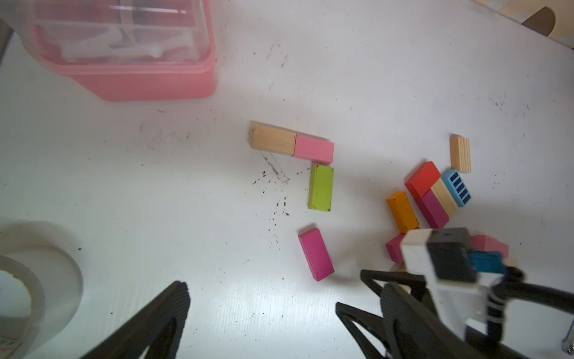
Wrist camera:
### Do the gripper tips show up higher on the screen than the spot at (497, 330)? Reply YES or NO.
YES.

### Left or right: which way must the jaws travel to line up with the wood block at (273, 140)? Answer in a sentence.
From the hand's current position, the wood block at (273, 140) is to the left.

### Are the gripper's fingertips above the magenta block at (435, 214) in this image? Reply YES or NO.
NO.

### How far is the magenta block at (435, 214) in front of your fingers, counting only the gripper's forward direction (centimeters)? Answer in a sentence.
In the gripper's forward direction, the gap from the tips to the magenta block at (435, 214) measures 20.5 cm.

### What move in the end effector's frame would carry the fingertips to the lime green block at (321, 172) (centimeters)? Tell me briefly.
You'd move 5.1 cm right, 3.4 cm down and 19.6 cm forward.

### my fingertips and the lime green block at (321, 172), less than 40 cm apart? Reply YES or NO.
YES.

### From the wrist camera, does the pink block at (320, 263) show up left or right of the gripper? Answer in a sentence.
In the photo, the pink block at (320, 263) is found to the right of the gripper.

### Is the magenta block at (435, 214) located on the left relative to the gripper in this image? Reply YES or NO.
NO.

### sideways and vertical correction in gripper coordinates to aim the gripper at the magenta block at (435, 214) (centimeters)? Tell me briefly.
It's 24.5 cm right and 10.9 cm down.

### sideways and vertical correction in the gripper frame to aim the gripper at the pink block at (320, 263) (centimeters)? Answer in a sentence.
It's 4.6 cm right and 13.1 cm down in the gripper's frame.

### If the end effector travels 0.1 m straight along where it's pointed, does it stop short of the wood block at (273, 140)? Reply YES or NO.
YES.

